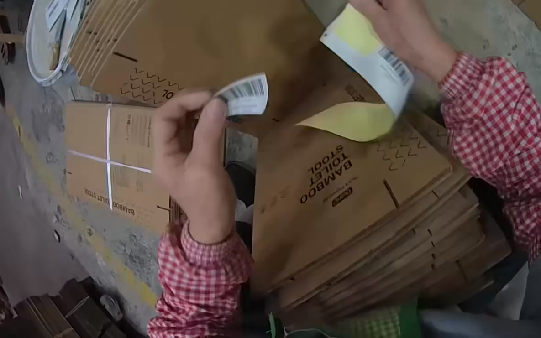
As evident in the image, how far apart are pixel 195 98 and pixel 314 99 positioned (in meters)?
0.580

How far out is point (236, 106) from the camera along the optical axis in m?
0.229

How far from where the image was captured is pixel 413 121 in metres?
0.361

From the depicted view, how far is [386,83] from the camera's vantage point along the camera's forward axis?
26.2cm

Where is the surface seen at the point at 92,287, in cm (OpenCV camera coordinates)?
(-102.0, 67.0, 125.2)

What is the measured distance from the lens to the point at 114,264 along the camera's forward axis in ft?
3.870

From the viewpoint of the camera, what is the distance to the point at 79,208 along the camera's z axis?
46.90 inches

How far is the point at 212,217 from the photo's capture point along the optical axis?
0.787ft

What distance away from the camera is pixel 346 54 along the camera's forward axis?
0.275 metres

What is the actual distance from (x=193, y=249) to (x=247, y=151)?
580 mm

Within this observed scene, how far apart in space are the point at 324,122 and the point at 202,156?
0.907 feet

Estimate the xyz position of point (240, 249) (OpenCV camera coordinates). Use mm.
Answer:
(-34, 90, 303)

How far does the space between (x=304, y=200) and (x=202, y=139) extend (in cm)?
24.8

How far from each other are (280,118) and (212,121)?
0.569m

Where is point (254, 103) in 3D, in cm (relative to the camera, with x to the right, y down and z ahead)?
(-1.3, -5.2, 21.7)

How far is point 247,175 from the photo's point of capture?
0.822m

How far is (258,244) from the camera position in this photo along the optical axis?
1.479 ft

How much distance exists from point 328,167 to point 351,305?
0.215 metres
